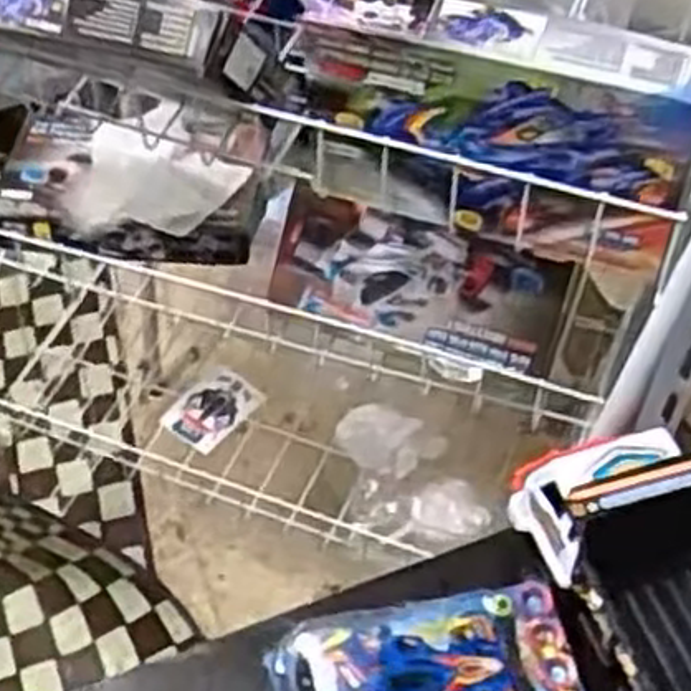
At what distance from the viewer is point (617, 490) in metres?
0.67

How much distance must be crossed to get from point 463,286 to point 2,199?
423mm

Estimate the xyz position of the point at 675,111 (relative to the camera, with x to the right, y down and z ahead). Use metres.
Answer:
(0.177, -0.125, 0.646)

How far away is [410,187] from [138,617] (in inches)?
37.75

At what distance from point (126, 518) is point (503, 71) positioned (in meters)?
1.16

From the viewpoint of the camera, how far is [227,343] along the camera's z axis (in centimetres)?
176.0

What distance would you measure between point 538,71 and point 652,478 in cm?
24.0

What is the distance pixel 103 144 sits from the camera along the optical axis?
1069 millimetres

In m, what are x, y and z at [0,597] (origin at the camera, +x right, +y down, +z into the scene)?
(-0.480, 0.351, 1.606)

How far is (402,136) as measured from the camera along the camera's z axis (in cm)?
73.1

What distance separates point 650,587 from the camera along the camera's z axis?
2.429 feet

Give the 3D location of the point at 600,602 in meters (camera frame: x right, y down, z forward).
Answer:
(0.153, 0.155, 0.710)

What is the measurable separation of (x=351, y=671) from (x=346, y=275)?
0.37 m

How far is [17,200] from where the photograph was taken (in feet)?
3.42

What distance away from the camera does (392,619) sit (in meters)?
0.72

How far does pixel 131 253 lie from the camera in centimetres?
104.3

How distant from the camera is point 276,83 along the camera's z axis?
2.418 ft
